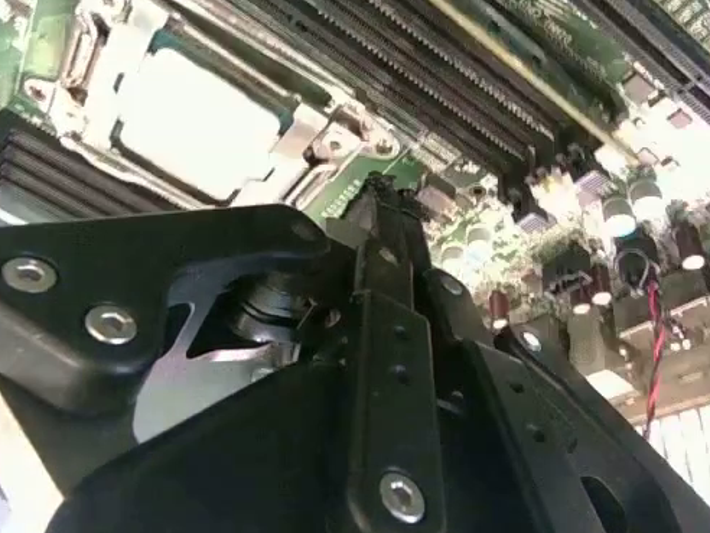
gripper aperture needed for the cpu seen at (196, 122) (cm)? Round it.
Answer:
4 cm
